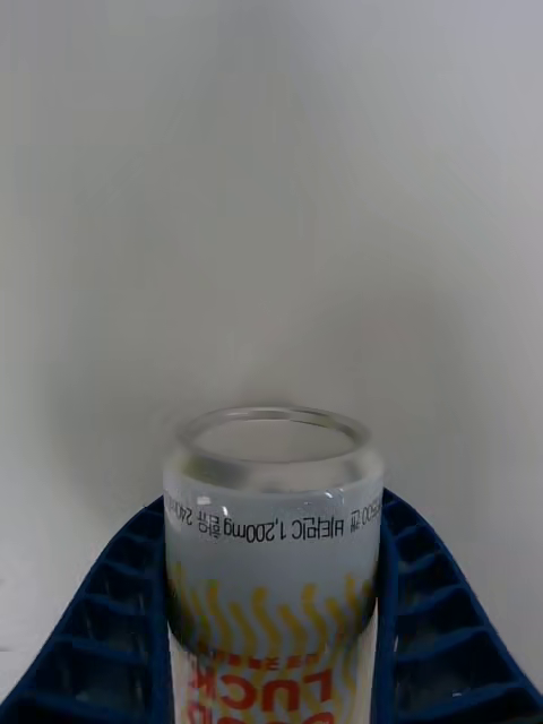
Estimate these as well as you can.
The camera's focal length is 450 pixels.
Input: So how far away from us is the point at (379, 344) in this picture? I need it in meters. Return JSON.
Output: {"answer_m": 0.129}
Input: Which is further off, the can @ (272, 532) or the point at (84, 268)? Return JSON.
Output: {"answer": "point at (84, 268)"}
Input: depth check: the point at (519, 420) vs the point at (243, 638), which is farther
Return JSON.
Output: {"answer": "point at (519, 420)"}
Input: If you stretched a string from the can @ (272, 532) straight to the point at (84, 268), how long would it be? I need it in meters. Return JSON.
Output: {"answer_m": 0.093}
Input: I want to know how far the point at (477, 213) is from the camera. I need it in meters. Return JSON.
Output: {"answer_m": 0.123}
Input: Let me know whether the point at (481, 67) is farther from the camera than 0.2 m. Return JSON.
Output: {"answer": false}
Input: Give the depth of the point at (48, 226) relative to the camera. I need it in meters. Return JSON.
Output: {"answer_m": 0.129}
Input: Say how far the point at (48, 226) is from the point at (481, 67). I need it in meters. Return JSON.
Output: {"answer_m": 0.127}
